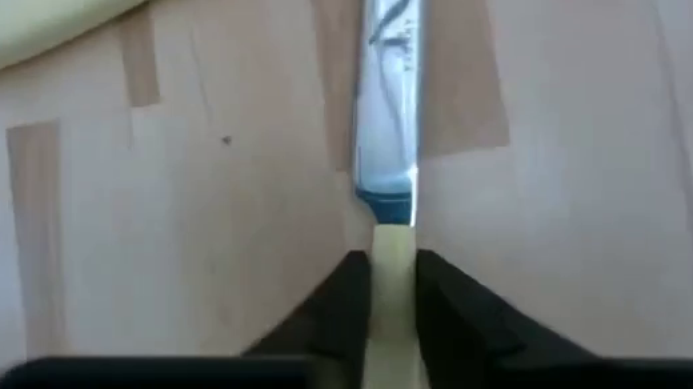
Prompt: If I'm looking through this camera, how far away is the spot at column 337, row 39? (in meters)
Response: 0.085 m.

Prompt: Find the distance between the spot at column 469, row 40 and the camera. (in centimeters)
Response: 8.5 cm.

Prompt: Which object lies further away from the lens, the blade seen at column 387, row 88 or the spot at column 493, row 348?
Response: The blade seen at column 387, row 88.

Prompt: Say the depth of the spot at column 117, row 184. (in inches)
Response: 3.2 in.

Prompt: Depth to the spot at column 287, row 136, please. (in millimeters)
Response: 84 mm.

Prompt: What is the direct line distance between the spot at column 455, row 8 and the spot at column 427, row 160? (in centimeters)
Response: 3.1 cm.

